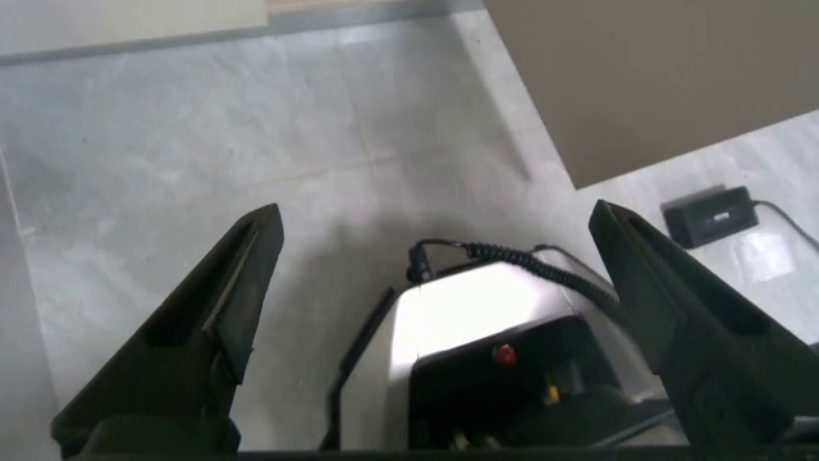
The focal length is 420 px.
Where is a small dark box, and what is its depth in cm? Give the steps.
Location: (710, 210)
Edges: (668, 229), (753, 201)
Apparent size = sqrt((753 - 668)**2 + (229 - 201)**2) = 89 px
Real size ~ 19.9 cm
Distance = focal length * real size / apparent size = 420 * 19.9 / 89 = 93.9 cm
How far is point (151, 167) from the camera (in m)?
0.704
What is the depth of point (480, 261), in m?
0.557
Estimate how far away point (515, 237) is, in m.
0.846
